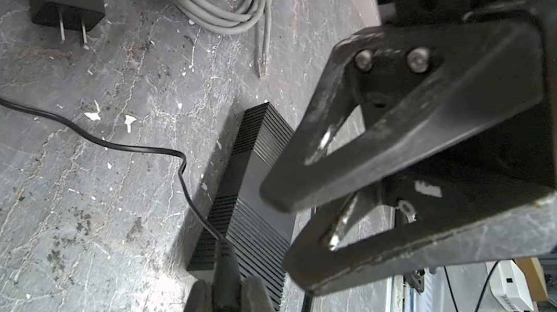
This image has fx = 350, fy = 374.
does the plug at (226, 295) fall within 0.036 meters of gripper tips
yep

